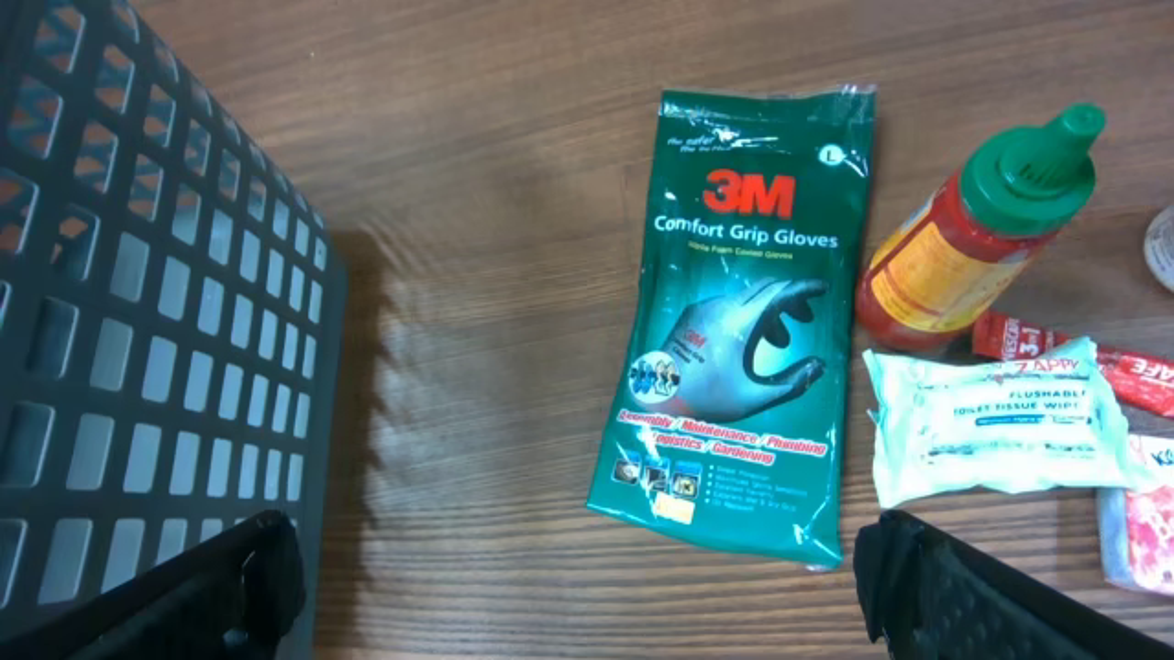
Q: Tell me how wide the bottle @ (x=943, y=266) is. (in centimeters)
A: 4.7 centimeters
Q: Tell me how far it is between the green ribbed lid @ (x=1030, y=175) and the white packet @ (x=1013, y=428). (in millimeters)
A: 146 millimeters
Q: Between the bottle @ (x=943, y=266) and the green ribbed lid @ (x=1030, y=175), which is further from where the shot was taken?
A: the bottle
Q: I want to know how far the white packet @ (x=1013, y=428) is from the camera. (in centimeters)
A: 29.6 centimeters
